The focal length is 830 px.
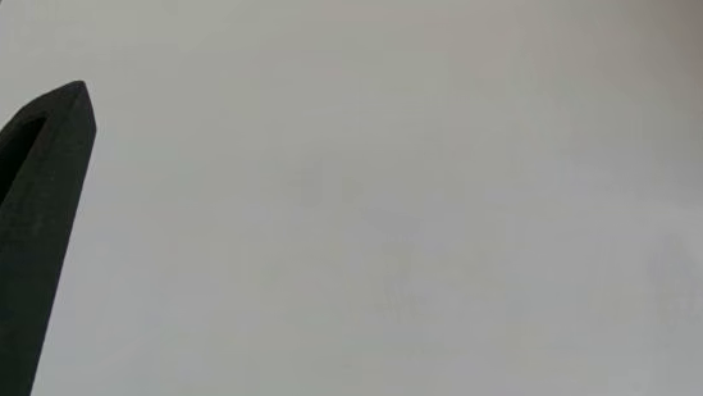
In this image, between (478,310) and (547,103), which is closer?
(478,310)

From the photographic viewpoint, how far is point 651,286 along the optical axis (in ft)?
1.107

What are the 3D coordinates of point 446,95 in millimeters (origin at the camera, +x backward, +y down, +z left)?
(-425, -53, -49)

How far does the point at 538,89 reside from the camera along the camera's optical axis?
0.421 m

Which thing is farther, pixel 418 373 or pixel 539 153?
pixel 539 153

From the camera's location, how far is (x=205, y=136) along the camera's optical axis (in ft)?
1.387

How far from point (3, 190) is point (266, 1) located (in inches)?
16.40

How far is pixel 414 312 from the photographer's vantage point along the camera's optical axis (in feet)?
1.118

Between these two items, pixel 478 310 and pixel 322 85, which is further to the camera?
pixel 322 85

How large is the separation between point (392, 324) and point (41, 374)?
0.142 metres

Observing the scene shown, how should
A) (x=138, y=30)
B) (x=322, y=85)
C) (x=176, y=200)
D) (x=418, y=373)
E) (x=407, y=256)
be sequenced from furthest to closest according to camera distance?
(x=138, y=30)
(x=322, y=85)
(x=176, y=200)
(x=407, y=256)
(x=418, y=373)

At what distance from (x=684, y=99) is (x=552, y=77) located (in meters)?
0.065

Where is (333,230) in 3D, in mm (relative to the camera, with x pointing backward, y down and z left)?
(-374, 14, 8)

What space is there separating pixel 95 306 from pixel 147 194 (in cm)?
6.5

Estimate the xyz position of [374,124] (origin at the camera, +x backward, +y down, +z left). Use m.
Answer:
(-0.416, -0.037, -0.012)

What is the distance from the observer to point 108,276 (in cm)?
36.9

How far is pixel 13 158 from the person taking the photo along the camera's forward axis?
100 millimetres

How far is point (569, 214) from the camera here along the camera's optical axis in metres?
0.366

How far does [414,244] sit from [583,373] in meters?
0.090

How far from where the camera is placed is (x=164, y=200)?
0.397 meters

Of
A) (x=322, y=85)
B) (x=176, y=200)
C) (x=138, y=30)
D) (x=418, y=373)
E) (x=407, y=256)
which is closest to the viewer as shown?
(x=418, y=373)

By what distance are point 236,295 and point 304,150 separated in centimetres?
8.7

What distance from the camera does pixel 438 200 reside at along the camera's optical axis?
379mm
